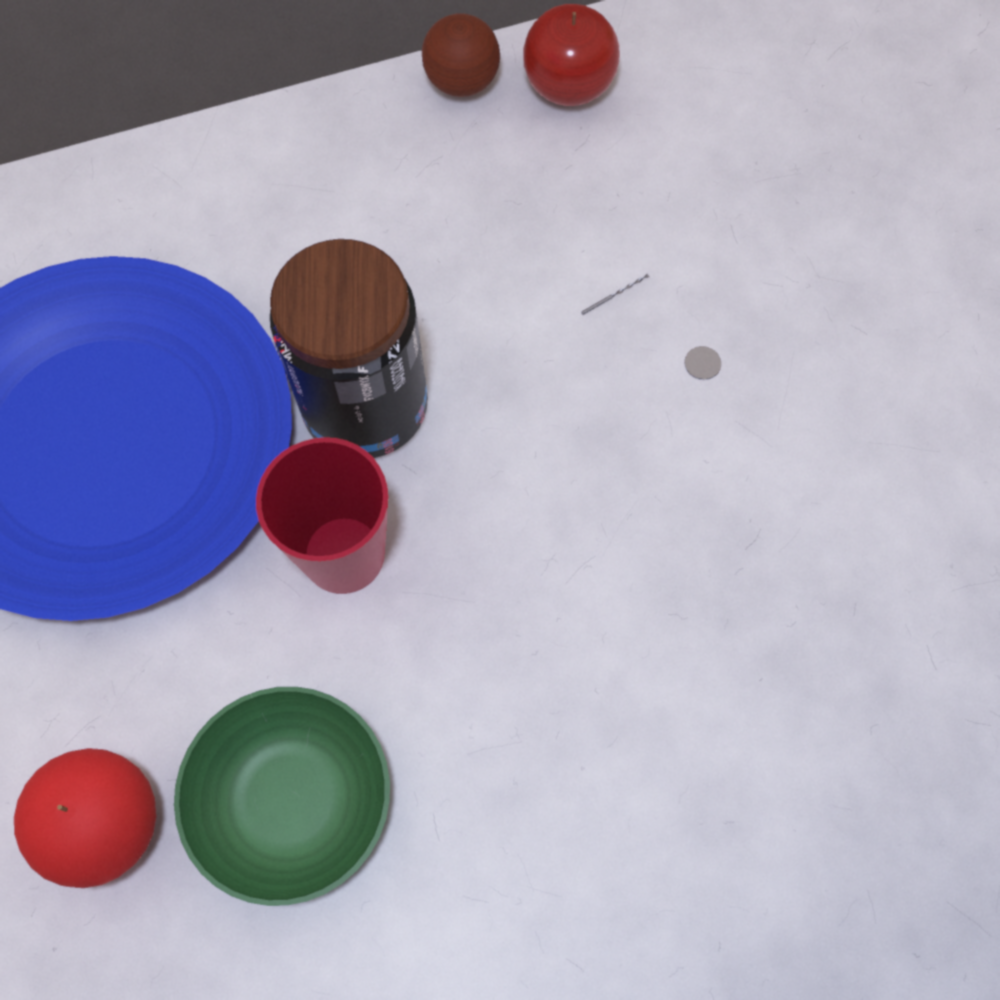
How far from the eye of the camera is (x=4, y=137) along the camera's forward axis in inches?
52.55

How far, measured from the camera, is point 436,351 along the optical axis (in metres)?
0.855

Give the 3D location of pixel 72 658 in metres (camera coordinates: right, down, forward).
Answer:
(-0.265, 0.098, 0.781)

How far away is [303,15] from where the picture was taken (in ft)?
4.316

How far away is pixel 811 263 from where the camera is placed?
0.878 meters

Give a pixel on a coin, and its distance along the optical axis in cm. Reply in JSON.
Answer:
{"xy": [702, 363], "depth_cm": 84.9}

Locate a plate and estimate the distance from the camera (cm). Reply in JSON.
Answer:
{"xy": [128, 433], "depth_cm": 83.0}

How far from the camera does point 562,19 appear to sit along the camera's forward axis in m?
0.875

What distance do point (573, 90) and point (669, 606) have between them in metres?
0.371

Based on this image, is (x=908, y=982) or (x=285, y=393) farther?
(x=285, y=393)

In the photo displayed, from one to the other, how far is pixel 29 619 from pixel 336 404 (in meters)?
0.242

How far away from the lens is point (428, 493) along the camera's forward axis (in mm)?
819

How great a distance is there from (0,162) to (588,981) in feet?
3.567

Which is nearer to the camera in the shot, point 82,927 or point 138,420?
point 82,927

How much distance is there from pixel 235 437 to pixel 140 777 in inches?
9.00

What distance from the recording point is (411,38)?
1399 mm

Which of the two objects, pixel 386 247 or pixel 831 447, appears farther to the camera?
pixel 386 247

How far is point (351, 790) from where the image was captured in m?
0.746

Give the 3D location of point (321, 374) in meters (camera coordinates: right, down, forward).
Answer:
(-0.101, -0.071, 0.711)
